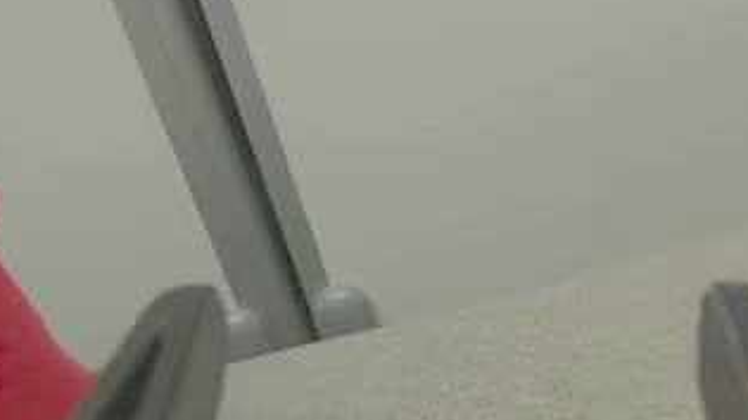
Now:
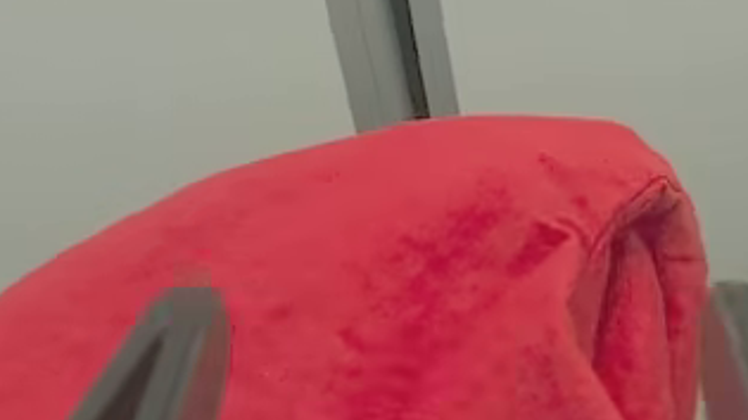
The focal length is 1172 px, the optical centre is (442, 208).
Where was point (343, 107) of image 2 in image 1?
[173, 167]
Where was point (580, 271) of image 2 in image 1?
moved
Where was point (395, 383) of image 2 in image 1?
out of view
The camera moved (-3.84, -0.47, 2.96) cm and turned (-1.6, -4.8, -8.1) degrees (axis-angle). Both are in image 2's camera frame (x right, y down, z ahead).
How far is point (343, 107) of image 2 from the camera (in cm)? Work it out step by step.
In image 1: (173, 167)
Lens distortion: small
Corrected for the turn = (173, 167) rotated by (1.6, 4.8, 8.1) degrees = (285, 105)
Disparity in x = 285 - 343 = -58 px
Pixels from centre = 285 - 442 = -157 px
Depth = (focal length × move right - pixels from centre × move ahead) / disparity = (1172 × (-3.84) - (-157) × 2.96) / (-58) = (-4500.48 - (-464.72)) / (-58) = -4035.76 / (-58) = 69.6 cm
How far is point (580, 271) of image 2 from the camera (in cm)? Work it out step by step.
In image 1: it moved, so can't triangulate
Estimated depth ≈ 21.5 cm
